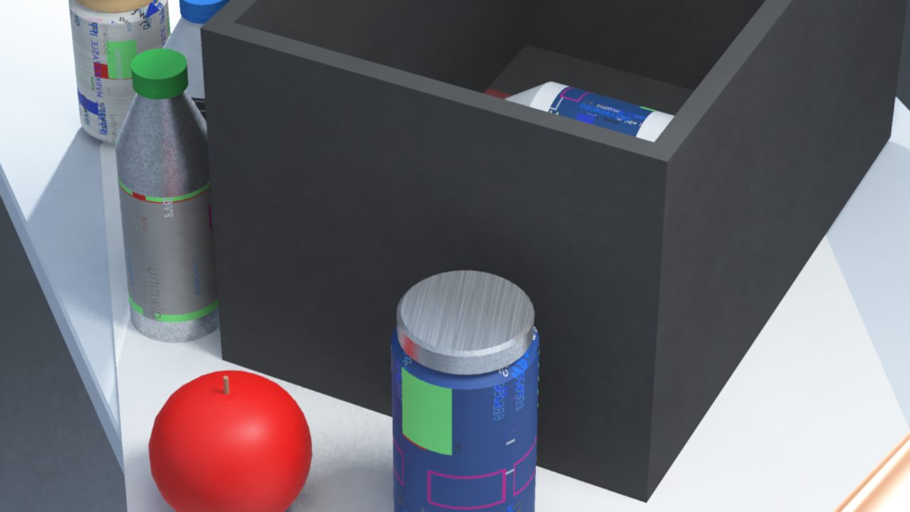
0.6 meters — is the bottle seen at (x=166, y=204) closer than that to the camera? No
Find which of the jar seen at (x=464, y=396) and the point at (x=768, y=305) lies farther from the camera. The point at (x=768, y=305)
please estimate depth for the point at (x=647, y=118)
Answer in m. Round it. Approximately 1.6 meters
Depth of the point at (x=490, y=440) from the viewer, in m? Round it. Approximately 1.3 meters
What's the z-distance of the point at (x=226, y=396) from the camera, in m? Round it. Approximately 1.4 meters
